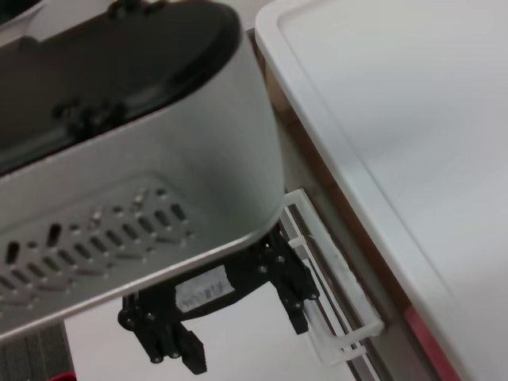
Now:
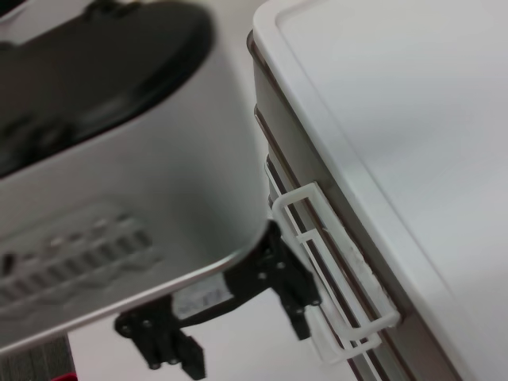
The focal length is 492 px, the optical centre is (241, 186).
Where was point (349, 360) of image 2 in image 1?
[348, 362]
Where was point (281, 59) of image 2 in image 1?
[282, 60]
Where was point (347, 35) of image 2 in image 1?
[348, 36]
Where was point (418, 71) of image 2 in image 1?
[419, 72]
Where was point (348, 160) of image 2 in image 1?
[348, 160]
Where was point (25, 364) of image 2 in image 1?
[22, 364]
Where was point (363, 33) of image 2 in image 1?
[363, 34]
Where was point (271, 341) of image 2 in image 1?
[270, 341]
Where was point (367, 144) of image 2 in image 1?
[367, 144]
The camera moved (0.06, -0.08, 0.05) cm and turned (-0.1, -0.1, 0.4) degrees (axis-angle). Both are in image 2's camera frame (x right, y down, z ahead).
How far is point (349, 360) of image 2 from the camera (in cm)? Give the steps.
Same point in image 1: (348, 362)
Lens distortion: small
With the camera's turn undone = (348, 362) rotated by (0.1, 0.1, -0.4) degrees = (350, 360)
Parallax in x = 350 - 349 = 1 px, too small to triangulate
Depth ~ 47.9 cm
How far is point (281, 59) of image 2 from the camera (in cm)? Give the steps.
Same point in image 1: (282, 60)
Lens distortion: small
With the camera's turn undone = (282, 60) rotated by (0.1, 0.1, -0.4) degrees = (282, 59)
Parallax in x = 282 - 281 = 1 px, too small to triangulate
Depth ~ 29.5 cm
